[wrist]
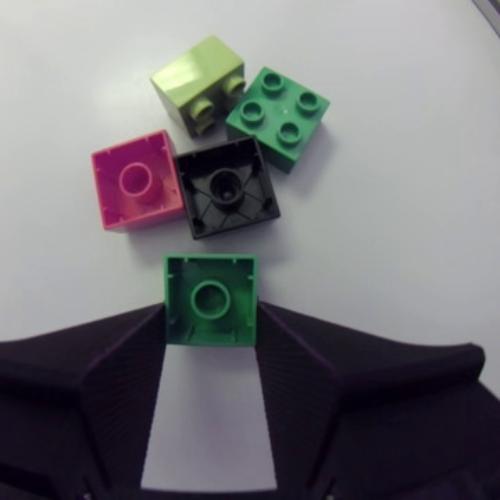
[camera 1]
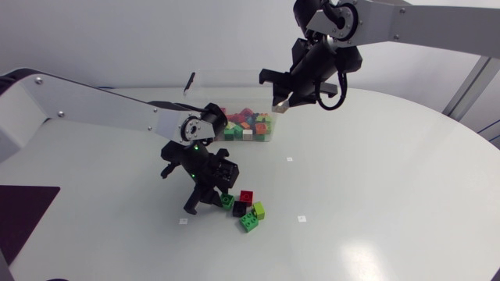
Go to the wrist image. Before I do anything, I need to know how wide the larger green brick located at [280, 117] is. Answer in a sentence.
The true width of the larger green brick located at [280, 117] is 3.0cm.
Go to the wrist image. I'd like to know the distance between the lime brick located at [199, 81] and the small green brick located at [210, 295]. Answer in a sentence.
The straight-line distance between the lime brick located at [199, 81] and the small green brick located at [210, 295] is 7.7cm.
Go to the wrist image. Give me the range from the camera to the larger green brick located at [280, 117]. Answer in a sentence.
The depth at the larger green brick located at [280, 117] is 11.5cm.
